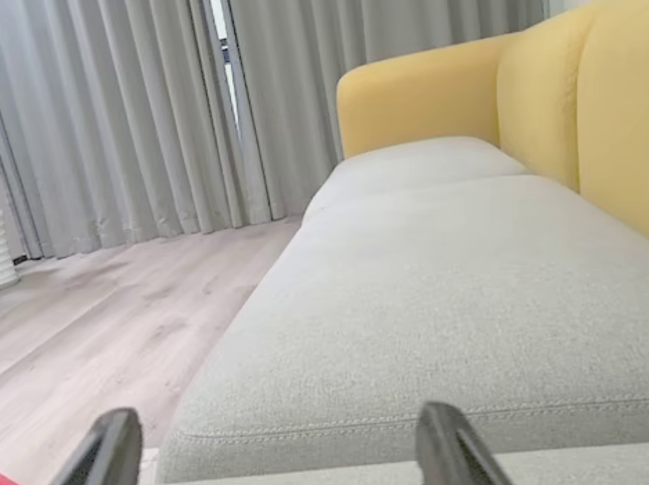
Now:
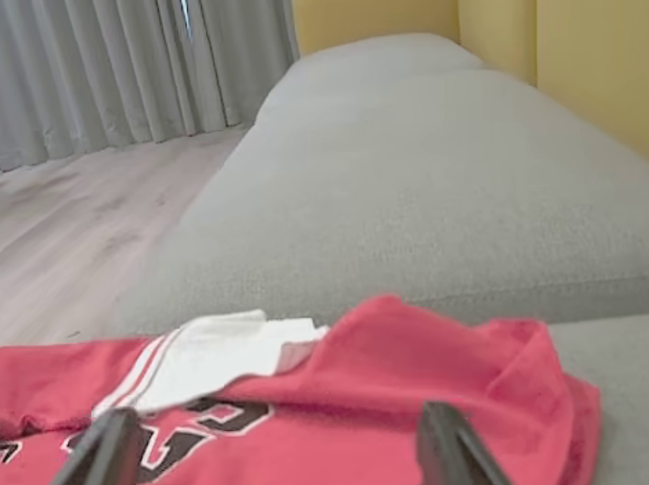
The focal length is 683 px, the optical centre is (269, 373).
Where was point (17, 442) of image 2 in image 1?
out of view
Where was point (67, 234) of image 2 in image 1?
[117, 320]
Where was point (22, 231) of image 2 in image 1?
[74, 317]
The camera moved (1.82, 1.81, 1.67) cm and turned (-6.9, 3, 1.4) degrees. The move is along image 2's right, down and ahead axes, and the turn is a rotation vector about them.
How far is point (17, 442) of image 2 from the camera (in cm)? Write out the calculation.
In image 1: out of view, so can't triangulate
Estimated depth ≈ 34.5 cm
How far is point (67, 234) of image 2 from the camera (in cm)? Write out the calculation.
In image 1: (117, 320)
Lens distortion: small
With the camera's turn undone = (117, 320) rotated by (6.9, -3, -1.4) degrees = (74, 239)
Disparity in x = 74 - 67 = 7 px, too small to triangulate
Estimated depth ≈ 222.6 cm
